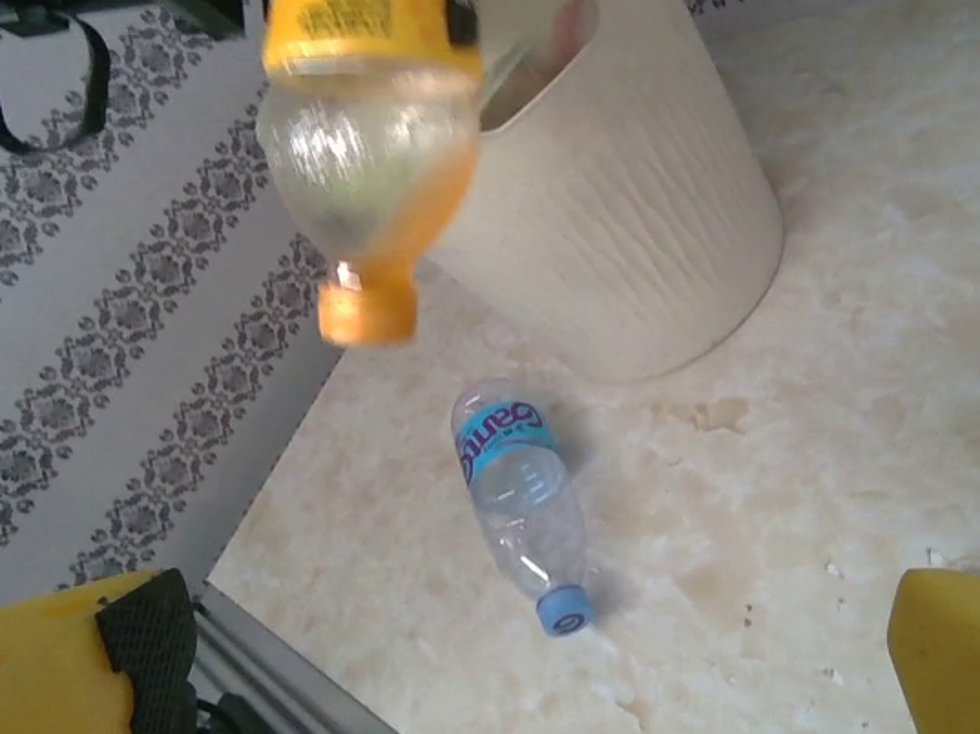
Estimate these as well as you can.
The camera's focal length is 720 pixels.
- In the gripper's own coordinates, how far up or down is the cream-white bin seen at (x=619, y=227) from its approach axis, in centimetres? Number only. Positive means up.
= -5.5
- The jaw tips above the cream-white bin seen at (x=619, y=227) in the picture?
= no
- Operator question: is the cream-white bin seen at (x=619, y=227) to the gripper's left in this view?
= no
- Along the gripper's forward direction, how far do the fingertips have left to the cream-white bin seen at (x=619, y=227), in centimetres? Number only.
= 34.1
